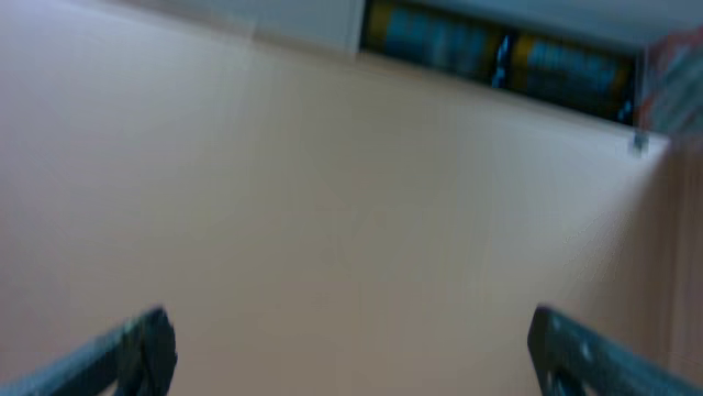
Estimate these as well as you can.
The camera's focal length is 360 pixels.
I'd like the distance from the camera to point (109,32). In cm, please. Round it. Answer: Estimated at 60cm.
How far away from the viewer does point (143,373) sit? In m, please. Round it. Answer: Estimated at 0.08m.
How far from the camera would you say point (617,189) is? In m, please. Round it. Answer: Around 0.86m.
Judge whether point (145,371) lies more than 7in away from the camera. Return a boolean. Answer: false
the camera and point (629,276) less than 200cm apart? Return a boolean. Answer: true
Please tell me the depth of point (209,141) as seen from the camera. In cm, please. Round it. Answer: Close to 64cm.
